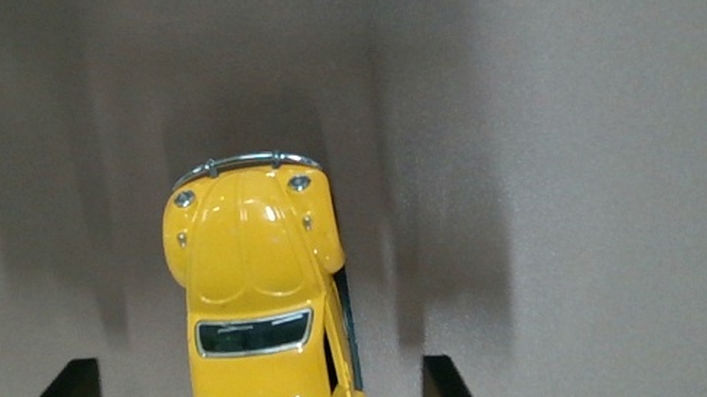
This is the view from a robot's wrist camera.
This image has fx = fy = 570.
<question>Fingertips to the car at (253, 245): how far (cm)? Leave out the unit.</question>
<answer>5.3</answer>
